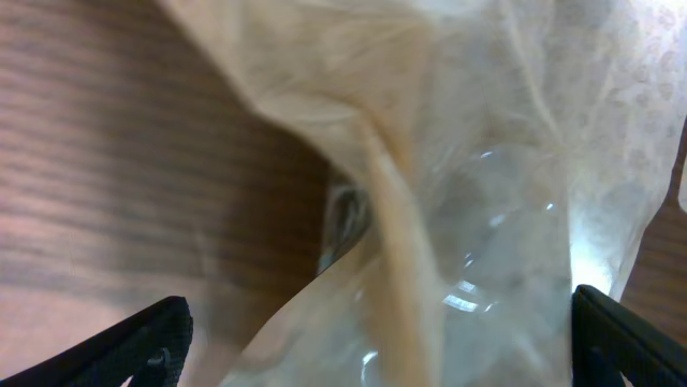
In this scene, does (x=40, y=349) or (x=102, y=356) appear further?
(x=40, y=349)

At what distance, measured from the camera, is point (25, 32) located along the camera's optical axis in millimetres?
98

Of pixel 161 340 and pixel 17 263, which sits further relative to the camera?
pixel 17 263

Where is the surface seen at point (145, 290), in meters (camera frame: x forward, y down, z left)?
(0.112, 0.031, 0.065)

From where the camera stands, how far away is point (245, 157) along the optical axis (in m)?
0.11

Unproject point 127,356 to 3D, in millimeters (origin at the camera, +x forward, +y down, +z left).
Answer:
(72, 34, 46)

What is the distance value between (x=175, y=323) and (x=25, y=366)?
0.229ft

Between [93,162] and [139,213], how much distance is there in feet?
0.07

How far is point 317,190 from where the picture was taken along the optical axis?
111 millimetres

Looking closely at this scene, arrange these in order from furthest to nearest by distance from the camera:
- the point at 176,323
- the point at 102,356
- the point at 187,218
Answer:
the point at 187,218 > the point at 176,323 > the point at 102,356

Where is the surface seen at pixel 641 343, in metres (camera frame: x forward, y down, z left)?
(0.067, 0.029, -0.057)

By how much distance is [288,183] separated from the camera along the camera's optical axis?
0.11 meters

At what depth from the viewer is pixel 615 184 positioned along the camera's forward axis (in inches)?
4.06

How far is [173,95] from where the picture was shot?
104mm

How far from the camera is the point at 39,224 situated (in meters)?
0.11

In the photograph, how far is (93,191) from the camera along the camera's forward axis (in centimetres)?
10.6

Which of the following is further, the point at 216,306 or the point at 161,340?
the point at 216,306

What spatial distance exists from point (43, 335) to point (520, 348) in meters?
0.14

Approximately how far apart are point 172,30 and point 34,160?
5.7cm

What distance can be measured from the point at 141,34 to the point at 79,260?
0.237 feet

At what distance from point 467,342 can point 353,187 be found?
2.15 inches

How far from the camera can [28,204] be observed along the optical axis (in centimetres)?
10.5

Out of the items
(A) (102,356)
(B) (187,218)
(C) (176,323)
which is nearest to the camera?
(A) (102,356)
